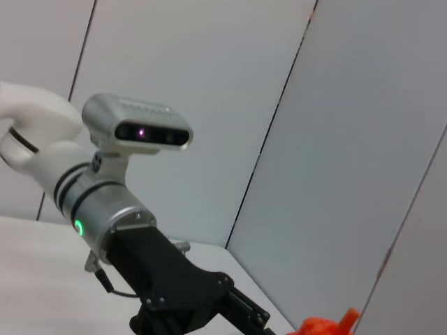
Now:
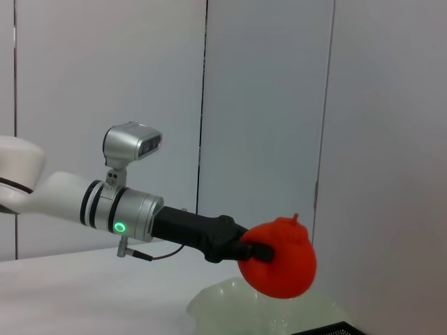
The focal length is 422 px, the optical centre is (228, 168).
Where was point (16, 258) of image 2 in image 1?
[37, 219]
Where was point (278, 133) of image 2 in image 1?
[357, 175]
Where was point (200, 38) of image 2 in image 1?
[296, 39]
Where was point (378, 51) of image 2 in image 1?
out of view
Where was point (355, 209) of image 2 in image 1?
[430, 301]
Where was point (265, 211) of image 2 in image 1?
[313, 255]
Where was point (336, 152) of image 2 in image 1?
[427, 225]
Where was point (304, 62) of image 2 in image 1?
[418, 105]
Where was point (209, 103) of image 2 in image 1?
[283, 113]
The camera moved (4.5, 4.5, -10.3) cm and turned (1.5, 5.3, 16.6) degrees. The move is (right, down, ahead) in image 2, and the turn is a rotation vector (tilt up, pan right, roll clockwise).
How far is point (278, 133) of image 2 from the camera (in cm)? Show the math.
In image 1: (357, 175)
Lens distortion: small
With the camera's turn undone = (357, 175) rotated by (-1.5, -5.3, -16.6) degrees = (314, 155)
Disparity in x = 314 - 278 = 36 px
Pixels from centre = 314 - 228 = 86 px
Depth = (focal length * move right - pixels from centre * move ahead) / disparity = (422 * 4.5 - 86 * (-10.3)) / 36 = (1899 - (-885.8)) / 36 = 2784.8 / 36 = 77.4 cm
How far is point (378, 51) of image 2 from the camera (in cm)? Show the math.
In image 1: out of view, so can't triangulate
Depth by eye: about 60.0 cm
